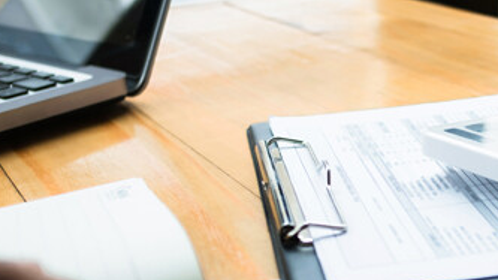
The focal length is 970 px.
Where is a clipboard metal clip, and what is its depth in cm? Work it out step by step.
Pixel: (287, 193)
Edges: (266, 140), (314, 240)
Size in pixels = sqrt((314 - 266)**2 + (240 - 140)**2) = 111 px
Actual size ~ 5.4 cm
Depth = focal length * actual size / size in pixels = 970 * 5.4 / 111 = 47.2 cm
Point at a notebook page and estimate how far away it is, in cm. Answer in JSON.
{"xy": [94, 247], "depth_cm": 42.0}
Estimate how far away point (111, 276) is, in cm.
40.0
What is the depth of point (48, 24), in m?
0.731
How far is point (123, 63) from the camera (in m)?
0.680
